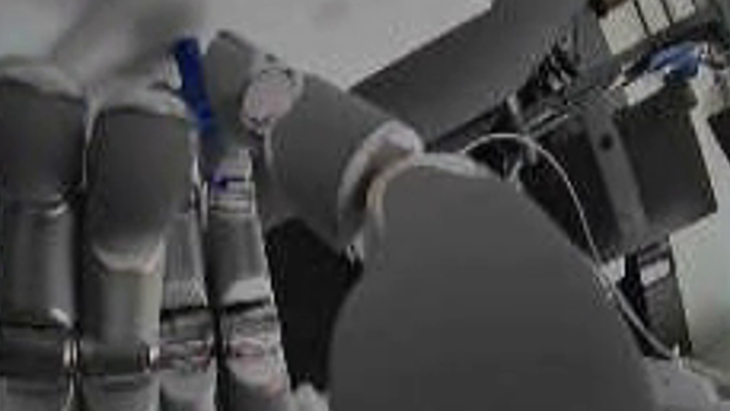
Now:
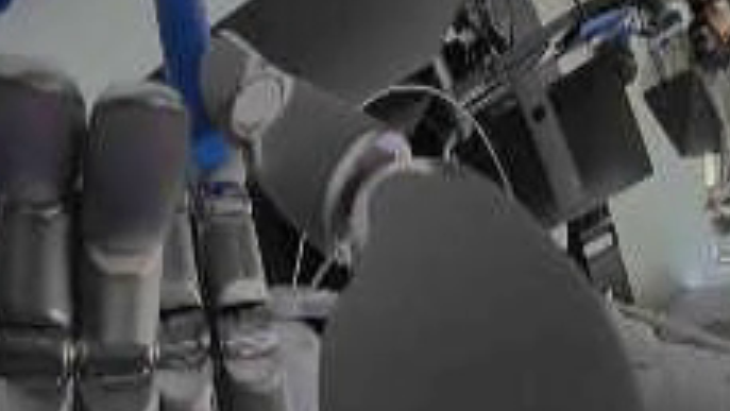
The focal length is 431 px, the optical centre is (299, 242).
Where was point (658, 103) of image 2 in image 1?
[723, 131]
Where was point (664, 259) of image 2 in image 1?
[722, 293]
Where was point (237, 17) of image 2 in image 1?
[361, 85]
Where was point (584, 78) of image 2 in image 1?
[653, 108]
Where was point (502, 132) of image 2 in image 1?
[569, 160]
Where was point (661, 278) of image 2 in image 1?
[717, 313]
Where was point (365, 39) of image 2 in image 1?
[459, 89]
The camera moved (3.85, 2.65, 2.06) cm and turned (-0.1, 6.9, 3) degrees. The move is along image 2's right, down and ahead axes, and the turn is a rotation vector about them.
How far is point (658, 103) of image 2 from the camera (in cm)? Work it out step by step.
Match in image 1: (723, 131)
Lens distortion: too large to triangulate
Depth ~ 227.7 cm
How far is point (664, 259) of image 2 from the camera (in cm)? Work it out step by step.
Match in image 1: (722, 293)
Lens distortion: too large to triangulate
Depth ~ 268.5 cm
